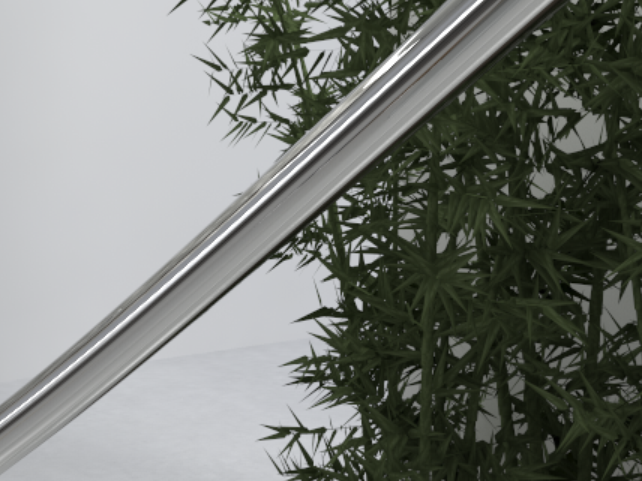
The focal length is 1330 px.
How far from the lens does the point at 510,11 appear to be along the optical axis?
0.93 m

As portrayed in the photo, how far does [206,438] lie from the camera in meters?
6.16

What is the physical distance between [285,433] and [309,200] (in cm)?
283

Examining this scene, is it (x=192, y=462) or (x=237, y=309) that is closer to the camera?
(x=192, y=462)

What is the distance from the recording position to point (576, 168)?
8.92 ft

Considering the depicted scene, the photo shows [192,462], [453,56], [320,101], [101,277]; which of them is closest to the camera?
[453,56]

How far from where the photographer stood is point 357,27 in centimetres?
237

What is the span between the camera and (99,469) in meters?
5.69

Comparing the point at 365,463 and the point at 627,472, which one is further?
the point at 627,472

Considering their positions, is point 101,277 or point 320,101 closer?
point 320,101

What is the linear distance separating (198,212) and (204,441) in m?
2.28

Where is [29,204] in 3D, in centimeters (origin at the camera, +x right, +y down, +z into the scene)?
(-165, -20, 750)

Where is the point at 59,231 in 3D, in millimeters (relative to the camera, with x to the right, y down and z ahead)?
(-1498, -54, 7616)

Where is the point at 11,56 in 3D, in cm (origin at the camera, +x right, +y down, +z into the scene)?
(-173, -103, 737)

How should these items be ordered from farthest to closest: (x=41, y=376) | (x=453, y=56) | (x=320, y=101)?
(x=320, y=101)
(x=41, y=376)
(x=453, y=56)

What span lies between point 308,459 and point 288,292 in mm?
5330

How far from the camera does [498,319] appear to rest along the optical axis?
8.69 feet

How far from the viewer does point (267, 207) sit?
3.72 feet

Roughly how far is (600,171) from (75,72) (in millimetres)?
5341

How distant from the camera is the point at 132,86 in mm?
7791

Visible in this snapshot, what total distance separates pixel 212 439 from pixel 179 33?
9.27 ft

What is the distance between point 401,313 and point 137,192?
5237mm

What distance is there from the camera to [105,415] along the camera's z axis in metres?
6.64
